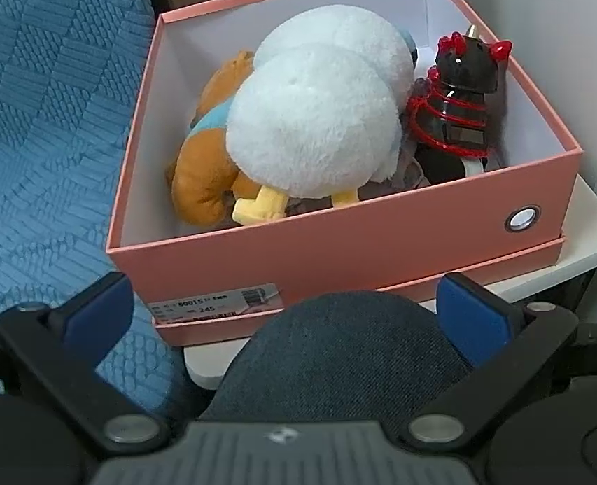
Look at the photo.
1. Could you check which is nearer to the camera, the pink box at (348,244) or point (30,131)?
pink box at (348,244)
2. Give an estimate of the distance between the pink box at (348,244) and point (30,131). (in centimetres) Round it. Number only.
50
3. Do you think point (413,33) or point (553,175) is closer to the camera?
point (553,175)
